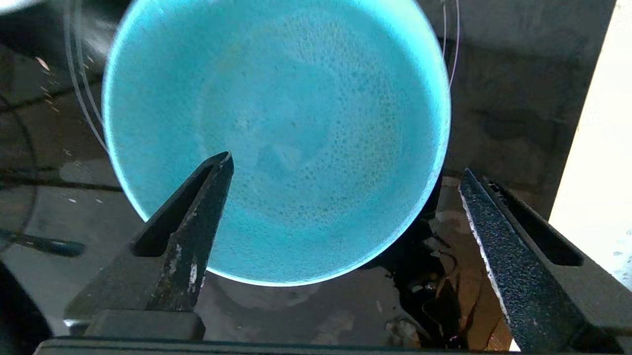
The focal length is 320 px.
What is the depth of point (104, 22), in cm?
15.6
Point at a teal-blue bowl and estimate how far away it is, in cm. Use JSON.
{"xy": [276, 132], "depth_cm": 15.0}
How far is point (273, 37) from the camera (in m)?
0.140
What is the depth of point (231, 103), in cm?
14.7
